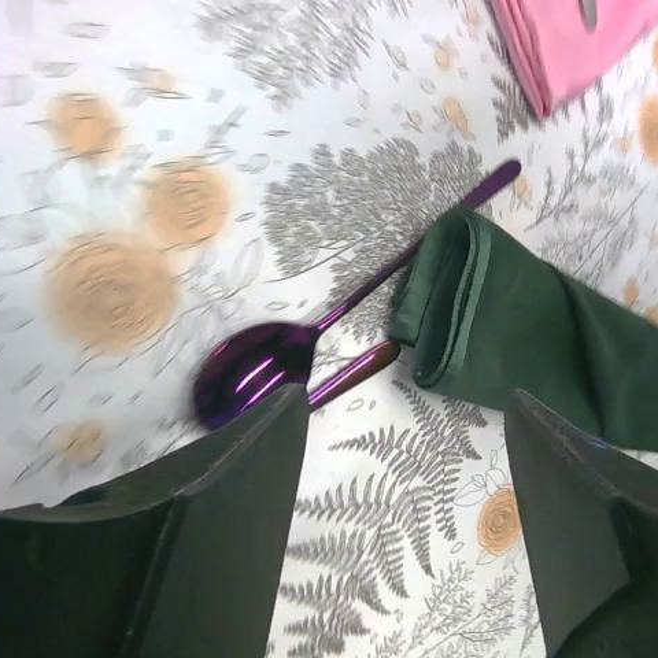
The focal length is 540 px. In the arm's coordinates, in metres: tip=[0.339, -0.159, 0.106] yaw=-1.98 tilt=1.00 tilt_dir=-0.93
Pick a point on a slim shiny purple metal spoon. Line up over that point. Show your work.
Slim shiny purple metal spoon: pixel (269, 357)
Where the gripper would land: (282, 370)
Offset right in the image ≈ -0.006 m
Offset up in the image ≈ 0.005 m
Image right, in the arm's axes = (cos(yaw), sin(yaw)) = (cos(-1.98), sin(-1.98)) = (-0.398, -0.917)
Image up, in the arm's axes = (-sin(yaw), cos(yaw)) = (0.917, -0.398)
Move = offset right × image right + offset up × image up = -0.006 × (-0.398, -0.917) + 0.005 × (0.917, -0.398) = (0.007, 0.004) m
Target = tip + move = (0.339, -0.159) + (0.007, 0.004) = (0.346, -0.155) m
Length of the move = √(0.007² + 0.004²) = 0.008 m
Lined up to begin with (within 0.02 m)? 0.008 < 0.02, so yes
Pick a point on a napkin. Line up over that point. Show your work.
Napkin: pixel (494, 322)
Where the gripper would land: (282, 370)
Offset right in the image ≈ 0.101 m
Offset up in the image ≈ 0.016 m
Image right, in the arm's axes = (cos(yaw), sin(yaw)) = (cos(-1.98), sin(-1.98)) = (-0.398, -0.917)
Image up, in the arm's axes = (-sin(yaw), cos(yaw)) = (0.917, -0.398)
Move = offset right × image right + offset up × image up = 0.101 × (-0.398, -0.917) + 0.016 × (0.917, -0.398) = (-0.026, -0.099) m
Target = tip + move = (0.339, -0.159) + (-0.026, -0.099) = (0.313, -0.258) m
Length of the move = √((-0.026)² + (-0.099)²) = 0.102 m
Lined up to begin with (within 0.02 m)? 0.102 ≥ 0.02, so no
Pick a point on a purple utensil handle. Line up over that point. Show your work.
Purple utensil handle: pixel (506, 172)
Where the gripper would land: (282, 370)
Offset right in the image ≈ 0.133 m
Offset up in the image ≈ 0.098 m
Image right, in the arm's axes = (cos(yaw), sin(yaw)) = (cos(-1.98), sin(-1.98)) = (-0.398, -0.917)
Image up, in the arm's axes = (-sin(yaw), cos(yaw)) = (0.917, -0.398)
Move = offset right × image right + offset up × image up = 0.133 × (-0.398, -0.917) + 0.098 × (0.917, -0.398) = (0.037, -0.161) m
Target = tip + move = (0.339, -0.159) + (0.037, -0.161) = (0.376, -0.320) m
Length of the move = √(0.037² + (-0.161)²) = 0.165 m
Lined up to begin with (within 0.02 m)? 0.165 ≥ 0.02, so no
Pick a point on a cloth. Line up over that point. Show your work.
Cloth: pixel (558, 55)
Where the gripper would land: (282, 370)
Offset right in the image ≈ 0.160 m
Offset up in the image ≈ 0.163 m
Image right, in the arm's axes = (cos(yaw), sin(yaw)) = (cos(-1.98), sin(-1.98)) = (-0.398, -0.917)
Image up, in the arm's axes = (-sin(yaw), cos(yaw)) = (0.917, -0.398)
Move = offset right × image right + offset up × image up = 0.160 × (-0.398, -0.917) + 0.163 × (0.917, -0.398) = (0.086, -0.212) m
Target = tip + move = (0.339, -0.159) + (0.086, -0.212) = (0.425, -0.371) m
Length of the move = √(0.086² + (-0.212)²) = 0.229 m
Lined up to begin with (within 0.02 m)? 0.229 ≥ 0.02, so no
